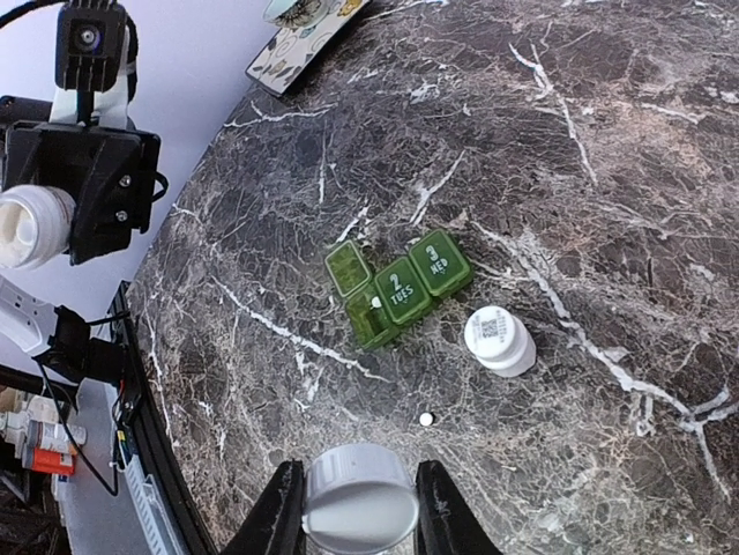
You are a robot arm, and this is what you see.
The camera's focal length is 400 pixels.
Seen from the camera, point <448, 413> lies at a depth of 22.5 centimeters.
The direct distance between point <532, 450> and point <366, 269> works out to 16.2 centimeters.
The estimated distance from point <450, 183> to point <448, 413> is 16.3 centimeters.
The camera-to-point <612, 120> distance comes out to 21.6 centimeters.
